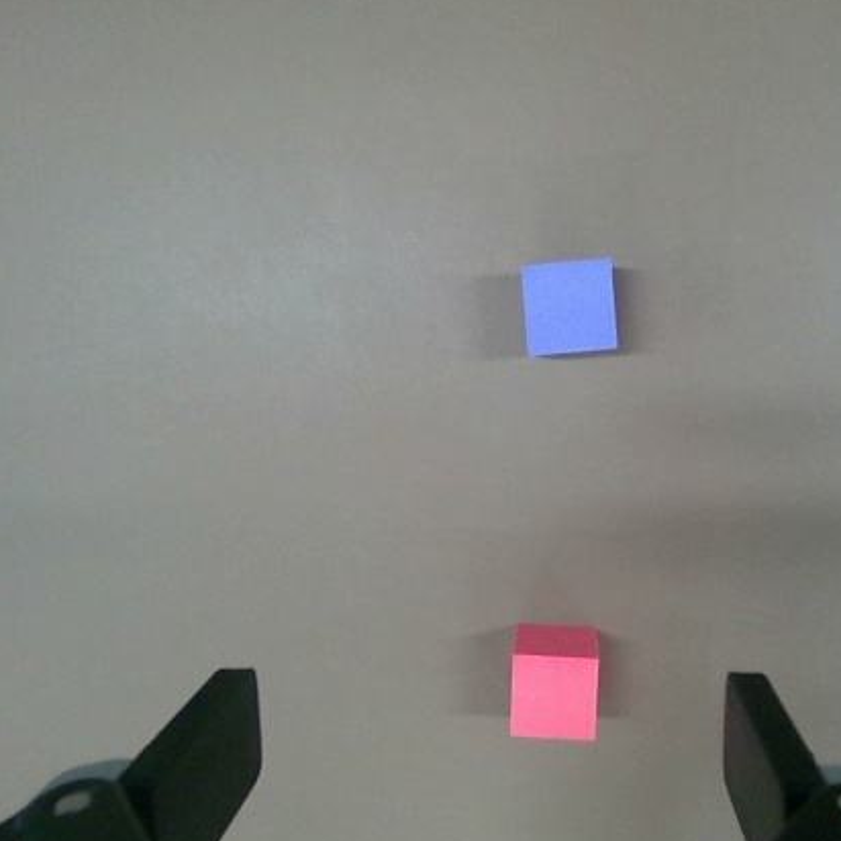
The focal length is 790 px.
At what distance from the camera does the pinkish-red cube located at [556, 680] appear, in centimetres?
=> 55.7 cm
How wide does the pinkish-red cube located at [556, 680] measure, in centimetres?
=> 6.2 cm
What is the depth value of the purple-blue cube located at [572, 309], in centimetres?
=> 53.0 cm
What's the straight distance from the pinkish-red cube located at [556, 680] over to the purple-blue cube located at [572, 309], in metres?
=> 0.260 m
